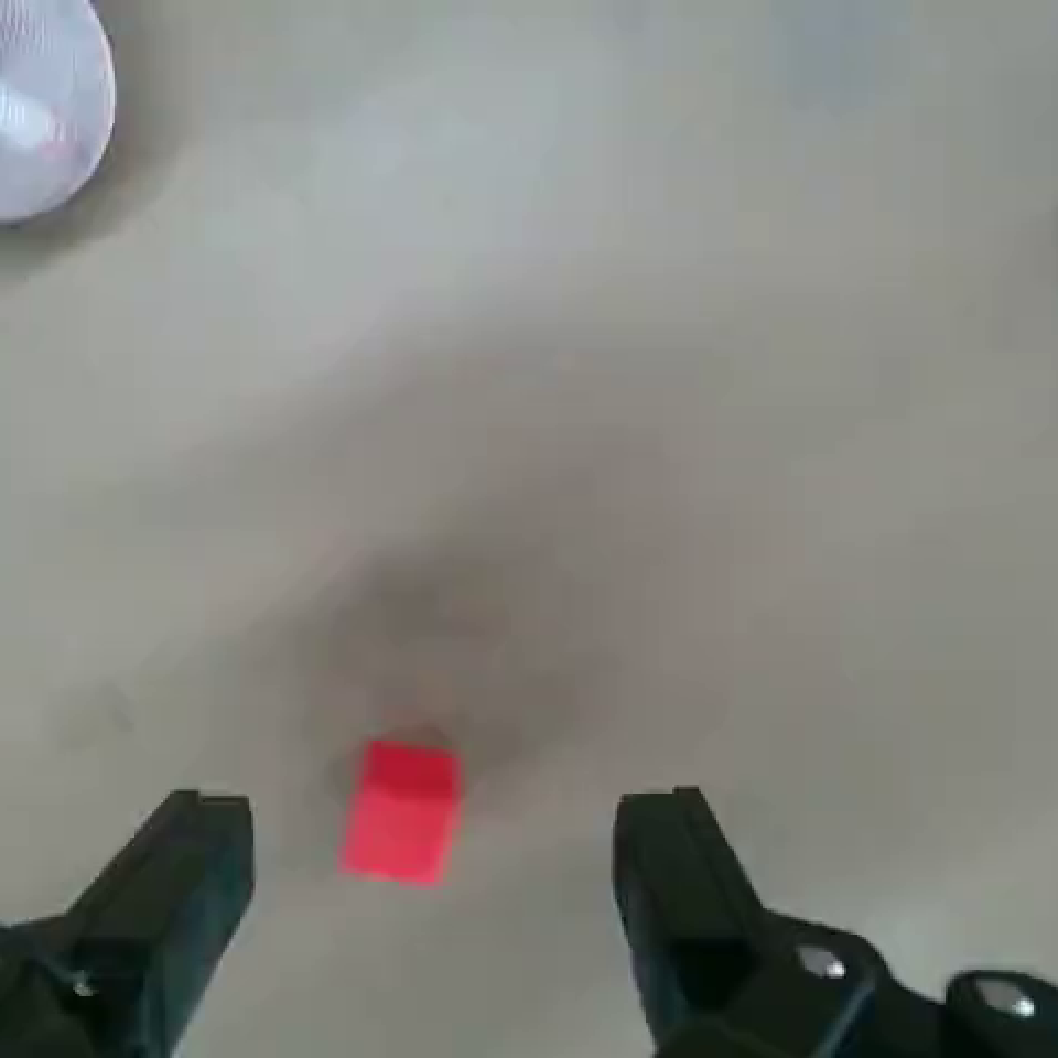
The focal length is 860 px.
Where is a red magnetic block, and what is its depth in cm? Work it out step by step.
Pixel: (411, 783)
Edge pixels: (390, 877), (418, 748)
Span in the image = √((418 − 390)² + (877 − 748)²) = 132 px
Actual span ≈ 4.7 cm
Distance from the camera = focal length × actual span ÷ span in the image = 860 × 4.7 ÷ 132 = 30.6 cm
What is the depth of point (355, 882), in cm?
34.4
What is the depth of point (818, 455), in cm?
30.9
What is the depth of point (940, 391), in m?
0.306
